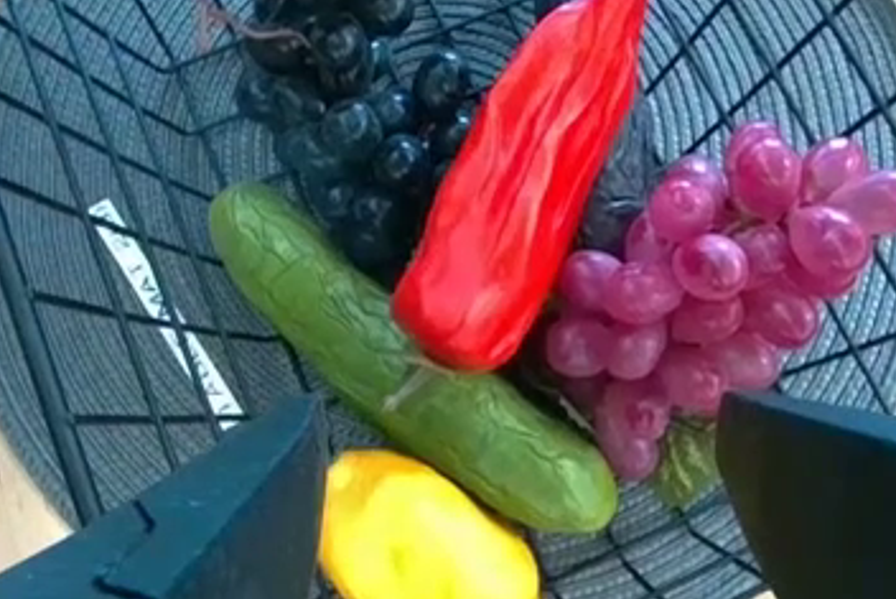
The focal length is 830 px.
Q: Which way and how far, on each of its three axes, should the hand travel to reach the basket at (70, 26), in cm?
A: I'd say 15.6cm to the left, 3.8cm up and 23.1cm forward.
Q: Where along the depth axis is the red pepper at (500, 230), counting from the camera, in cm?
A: Estimated at 22.9cm.
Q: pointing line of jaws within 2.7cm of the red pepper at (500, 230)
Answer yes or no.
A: Yes.
